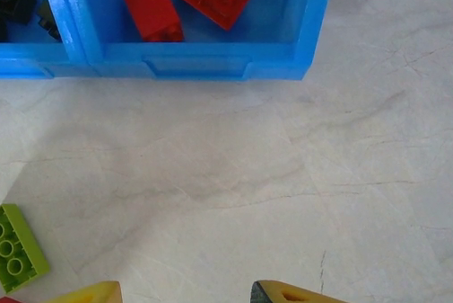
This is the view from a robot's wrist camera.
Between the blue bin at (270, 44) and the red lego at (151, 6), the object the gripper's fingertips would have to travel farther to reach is the red lego.
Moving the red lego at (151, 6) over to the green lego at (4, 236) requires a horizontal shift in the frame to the left.
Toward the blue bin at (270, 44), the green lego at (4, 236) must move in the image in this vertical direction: up.
